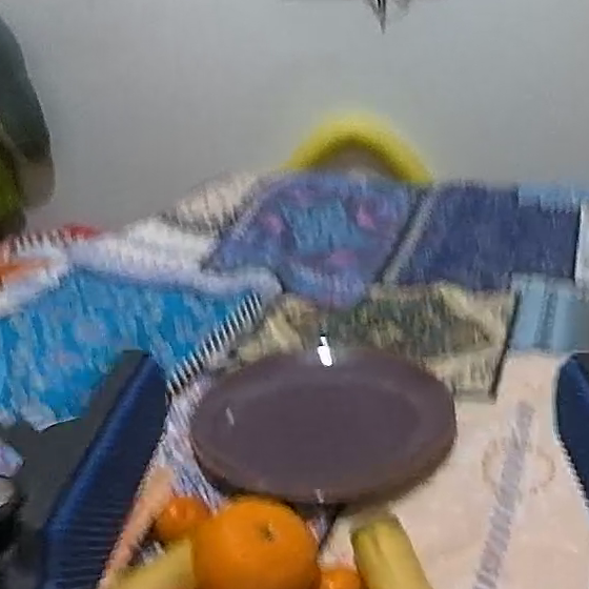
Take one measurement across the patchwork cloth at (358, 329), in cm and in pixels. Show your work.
True span ≈ 23.8 cm
Endpoints: (264, 318), (504, 346)
Span in the image = √((504 − 264)² + (346 − 318)²) = 242 px
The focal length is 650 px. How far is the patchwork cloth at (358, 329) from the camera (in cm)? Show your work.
Depth = focal length × true span ÷ span in the image = 650 × 23.8 ÷ 242 = 63.9 cm
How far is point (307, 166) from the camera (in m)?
1.62
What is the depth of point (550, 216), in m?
0.77
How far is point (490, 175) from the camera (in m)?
1.59
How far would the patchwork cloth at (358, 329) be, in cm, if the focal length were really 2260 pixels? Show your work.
Depth = focal length × true span ÷ span in the image = 2260 × 23.8 ÷ 242 = 222.3 cm
